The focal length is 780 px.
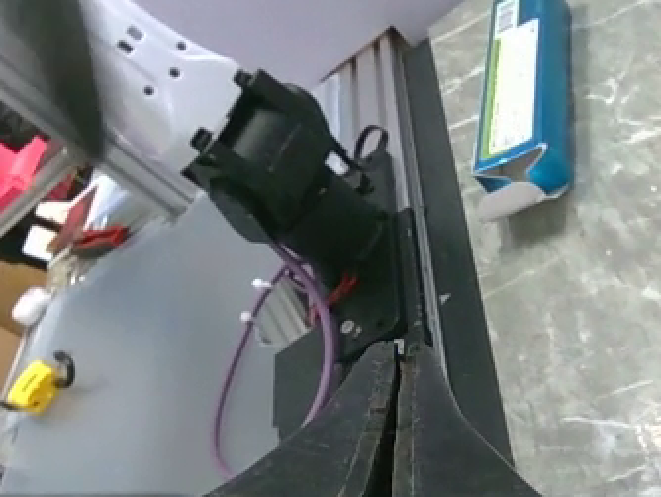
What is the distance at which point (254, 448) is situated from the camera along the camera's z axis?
0.53m

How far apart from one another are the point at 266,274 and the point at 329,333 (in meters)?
0.15

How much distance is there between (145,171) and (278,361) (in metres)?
0.37

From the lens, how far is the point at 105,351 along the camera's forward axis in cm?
79.8

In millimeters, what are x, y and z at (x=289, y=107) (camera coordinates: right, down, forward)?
(-24, -87, 491)

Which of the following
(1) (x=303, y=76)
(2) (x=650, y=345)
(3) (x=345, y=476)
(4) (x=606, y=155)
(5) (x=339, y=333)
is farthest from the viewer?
(1) (x=303, y=76)

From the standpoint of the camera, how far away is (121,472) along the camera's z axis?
2.085 feet

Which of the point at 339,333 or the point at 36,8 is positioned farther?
the point at 339,333

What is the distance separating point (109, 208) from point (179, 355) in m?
0.43

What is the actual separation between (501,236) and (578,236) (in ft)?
0.20

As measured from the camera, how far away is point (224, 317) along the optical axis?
2.180ft

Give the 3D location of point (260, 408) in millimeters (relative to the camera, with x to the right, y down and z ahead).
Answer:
(-48, 112, 549)

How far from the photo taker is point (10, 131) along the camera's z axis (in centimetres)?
151.1

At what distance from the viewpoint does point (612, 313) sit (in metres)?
0.38

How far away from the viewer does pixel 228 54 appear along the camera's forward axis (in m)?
0.80

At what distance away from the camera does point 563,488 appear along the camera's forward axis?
344 millimetres

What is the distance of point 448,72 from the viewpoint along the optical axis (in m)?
0.66

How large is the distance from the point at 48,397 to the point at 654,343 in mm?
635

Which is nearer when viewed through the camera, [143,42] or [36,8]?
[36,8]

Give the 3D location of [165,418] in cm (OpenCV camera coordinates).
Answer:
(-13.0, 13.6, 63.6)

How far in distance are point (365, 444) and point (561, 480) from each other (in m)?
0.28

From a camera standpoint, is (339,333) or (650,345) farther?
(339,333)

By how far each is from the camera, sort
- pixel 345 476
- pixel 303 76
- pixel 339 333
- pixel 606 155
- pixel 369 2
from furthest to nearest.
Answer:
pixel 303 76
pixel 369 2
pixel 339 333
pixel 606 155
pixel 345 476
